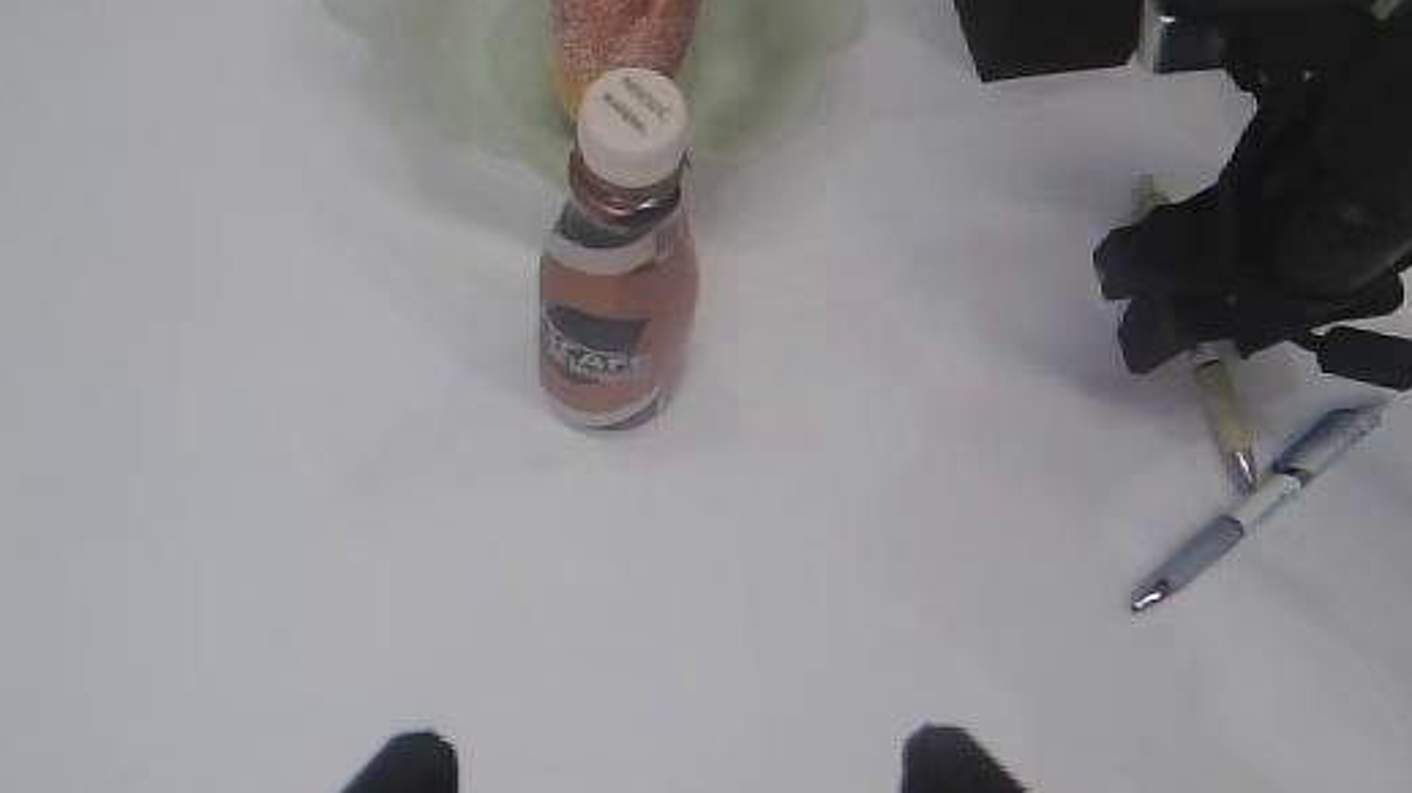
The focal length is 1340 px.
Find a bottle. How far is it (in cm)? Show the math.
Location: (617, 257)
Edges: (546, 249), (693, 249)
Apparent size = 693 - 546 = 147 px
Real size ≈ 4.9 cm
Depth = focal length * real size / apparent size = 1340 * 4.9 / 147 = 44.7 cm
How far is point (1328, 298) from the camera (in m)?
0.440
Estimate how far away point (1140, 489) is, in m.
0.535
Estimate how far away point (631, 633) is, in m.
0.498
